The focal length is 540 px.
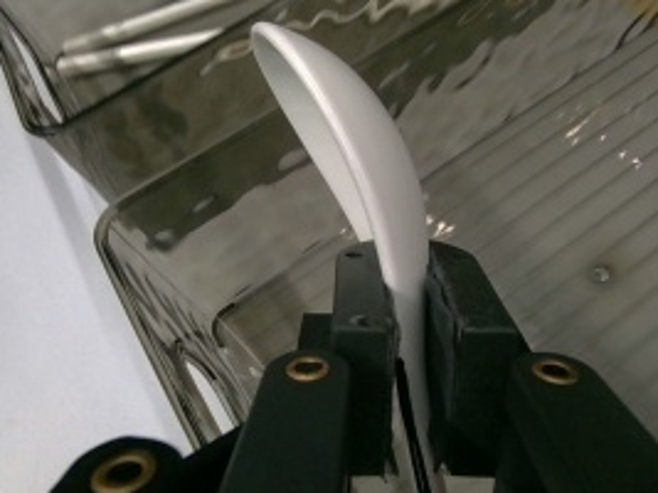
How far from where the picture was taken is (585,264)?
19.0 cm

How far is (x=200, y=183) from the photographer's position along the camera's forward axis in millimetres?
152

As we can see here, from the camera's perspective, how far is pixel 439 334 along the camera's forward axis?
0.083 meters

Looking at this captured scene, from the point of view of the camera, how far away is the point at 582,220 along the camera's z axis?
19.9cm

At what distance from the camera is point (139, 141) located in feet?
0.581

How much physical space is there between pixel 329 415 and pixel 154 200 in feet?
0.339

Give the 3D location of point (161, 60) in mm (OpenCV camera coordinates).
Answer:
(-88, -98, 283)

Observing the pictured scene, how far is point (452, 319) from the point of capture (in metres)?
0.077

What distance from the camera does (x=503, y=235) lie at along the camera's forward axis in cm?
20.1

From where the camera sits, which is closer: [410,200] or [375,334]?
[375,334]

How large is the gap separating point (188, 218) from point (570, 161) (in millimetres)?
150

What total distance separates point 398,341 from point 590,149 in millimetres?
166

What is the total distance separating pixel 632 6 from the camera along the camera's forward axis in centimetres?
21.8

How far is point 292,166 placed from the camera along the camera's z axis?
6.63 inches

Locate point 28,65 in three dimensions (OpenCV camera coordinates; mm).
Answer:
(-120, -72, 216)

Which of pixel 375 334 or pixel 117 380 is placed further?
pixel 117 380

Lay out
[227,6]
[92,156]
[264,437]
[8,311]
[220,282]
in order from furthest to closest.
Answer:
1. [227,6]
2. [8,311]
3. [220,282]
4. [92,156]
5. [264,437]

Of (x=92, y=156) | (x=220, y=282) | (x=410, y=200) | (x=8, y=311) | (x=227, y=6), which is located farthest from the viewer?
(x=227, y=6)

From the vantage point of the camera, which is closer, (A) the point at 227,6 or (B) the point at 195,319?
(B) the point at 195,319

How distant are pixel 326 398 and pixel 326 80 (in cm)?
5.7

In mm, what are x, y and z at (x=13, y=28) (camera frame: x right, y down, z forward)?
(-134, -93, 231)

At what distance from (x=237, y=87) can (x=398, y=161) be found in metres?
0.105

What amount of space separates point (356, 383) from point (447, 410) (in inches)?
0.56
